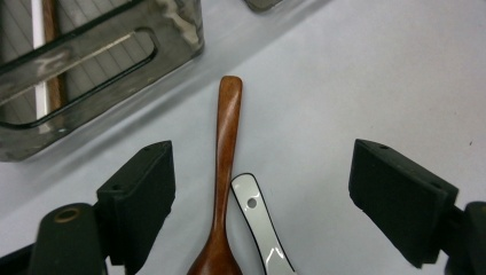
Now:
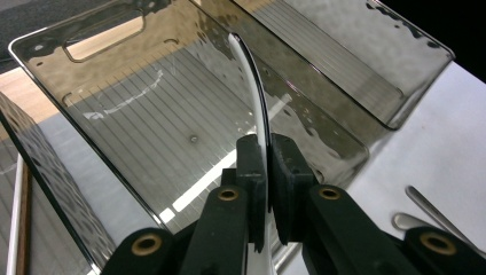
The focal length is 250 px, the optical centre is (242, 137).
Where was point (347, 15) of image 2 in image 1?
out of view
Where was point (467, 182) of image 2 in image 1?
out of view
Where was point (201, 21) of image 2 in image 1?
out of view
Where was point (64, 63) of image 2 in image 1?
out of view
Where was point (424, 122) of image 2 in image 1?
out of view
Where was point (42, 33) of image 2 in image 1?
out of view
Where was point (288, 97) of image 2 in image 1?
out of view
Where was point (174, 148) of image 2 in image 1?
out of view
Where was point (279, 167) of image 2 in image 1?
on the gripper
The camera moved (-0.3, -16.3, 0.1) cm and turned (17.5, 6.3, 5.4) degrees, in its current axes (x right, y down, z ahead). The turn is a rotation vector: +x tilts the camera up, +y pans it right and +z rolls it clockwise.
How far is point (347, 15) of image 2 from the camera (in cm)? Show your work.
In image 1: out of view, so can't triangulate
Depth by eye ≈ 33.1 cm
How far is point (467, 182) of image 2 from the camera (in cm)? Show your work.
In image 1: out of view, so can't triangulate
Depth by eye ≈ 29.4 cm
